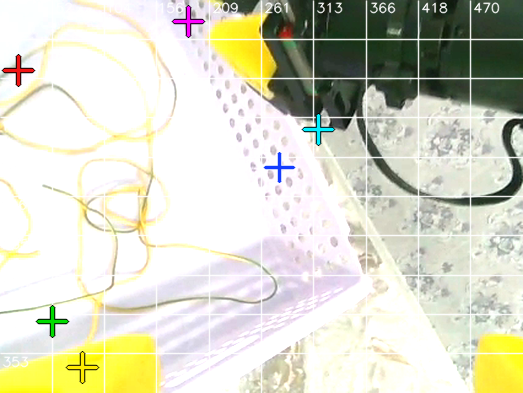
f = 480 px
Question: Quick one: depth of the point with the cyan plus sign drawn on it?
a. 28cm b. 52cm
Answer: b

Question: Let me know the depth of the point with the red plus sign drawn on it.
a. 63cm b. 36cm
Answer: b

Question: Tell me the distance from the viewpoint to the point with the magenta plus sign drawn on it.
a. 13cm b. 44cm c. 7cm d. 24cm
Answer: b

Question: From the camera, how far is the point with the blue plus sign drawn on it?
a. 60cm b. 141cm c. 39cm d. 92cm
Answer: c

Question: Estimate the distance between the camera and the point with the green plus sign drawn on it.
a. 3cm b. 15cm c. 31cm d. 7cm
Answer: c

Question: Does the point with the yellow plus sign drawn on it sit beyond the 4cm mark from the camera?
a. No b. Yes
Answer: b

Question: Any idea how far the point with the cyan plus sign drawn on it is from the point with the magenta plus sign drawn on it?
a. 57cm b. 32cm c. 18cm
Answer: c

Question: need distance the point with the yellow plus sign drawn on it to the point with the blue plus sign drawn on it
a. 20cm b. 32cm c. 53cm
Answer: b

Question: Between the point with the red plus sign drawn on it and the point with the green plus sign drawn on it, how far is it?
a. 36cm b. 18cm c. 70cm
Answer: b

